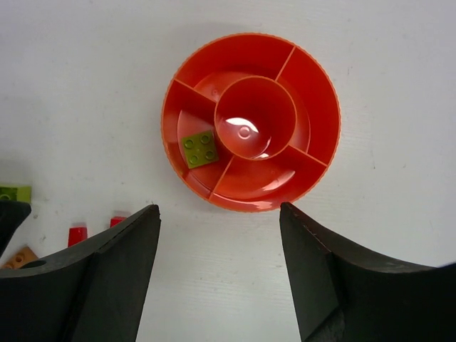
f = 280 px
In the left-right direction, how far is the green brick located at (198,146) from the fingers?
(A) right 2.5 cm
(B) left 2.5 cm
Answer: (B) left 2.5 cm
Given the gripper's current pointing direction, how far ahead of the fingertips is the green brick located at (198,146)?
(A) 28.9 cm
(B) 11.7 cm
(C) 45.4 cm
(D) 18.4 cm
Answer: (B) 11.7 cm
